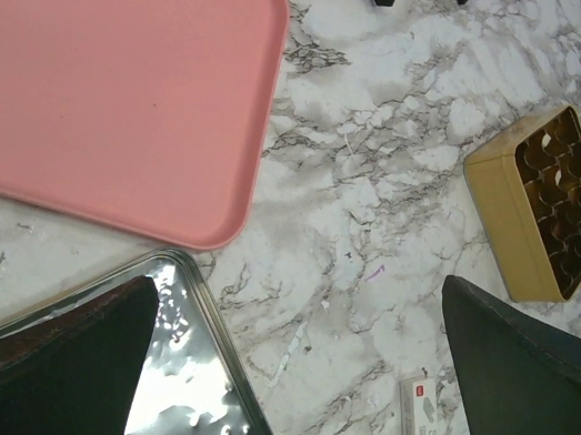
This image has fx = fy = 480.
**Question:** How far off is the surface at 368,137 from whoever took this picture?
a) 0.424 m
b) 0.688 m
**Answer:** a

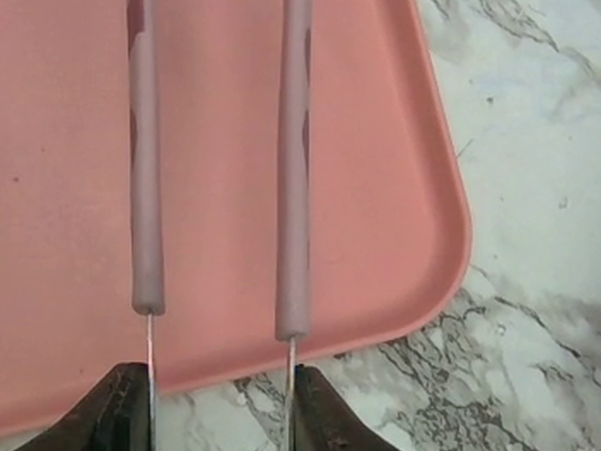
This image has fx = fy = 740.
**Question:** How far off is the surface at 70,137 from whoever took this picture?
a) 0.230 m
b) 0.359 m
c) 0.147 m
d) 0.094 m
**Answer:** a

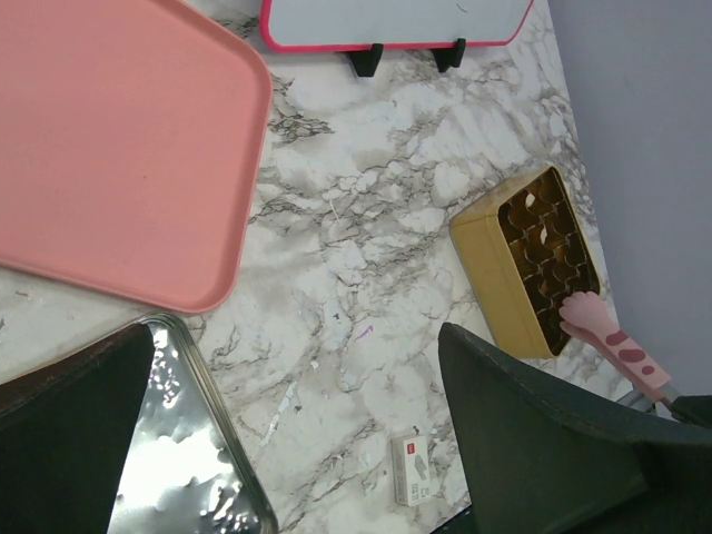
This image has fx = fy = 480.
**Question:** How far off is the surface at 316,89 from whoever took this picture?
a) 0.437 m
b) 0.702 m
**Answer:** a

